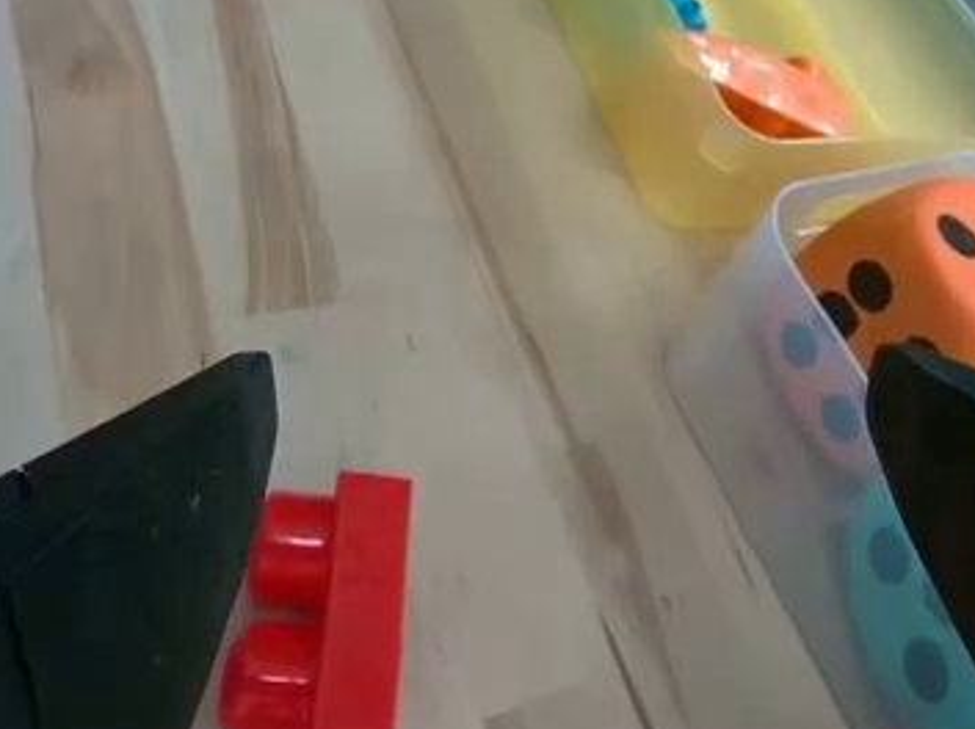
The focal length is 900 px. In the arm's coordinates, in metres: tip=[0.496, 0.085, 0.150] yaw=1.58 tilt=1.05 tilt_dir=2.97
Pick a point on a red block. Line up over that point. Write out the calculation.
Red block: pixel (321, 600)
Going straight down, the gripper lands at: (393, 650)
Error right in the picture ≈ -0.017 m
Error up in the picture ≈ 0.011 m
Picture right, in the arm's axes = (cos(yaw), sin(yaw)) = (cos(1.58), sin(1.58)) = (-0.009, 1.000)
Picture up, in the arm's axes = (-sin(yaw), cos(yaw)) = (-1.000, -0.009)
Move = error right × picture right + error up × picture up = -0.017 × (-0.009, 1.000) + 0.011 × (-1.000, -0.009) = (-0.011, -0.017) m
New position = tip + move = (0.496, 0.085) + (-0.011, -0.017) = (0.485, 0.068) m
Distance to move = √((-0.011)² + (-0.017)²) = 0.02025 m
Lined up already (within 0.02 m)? 0.02025 ≥ 0.02, so no
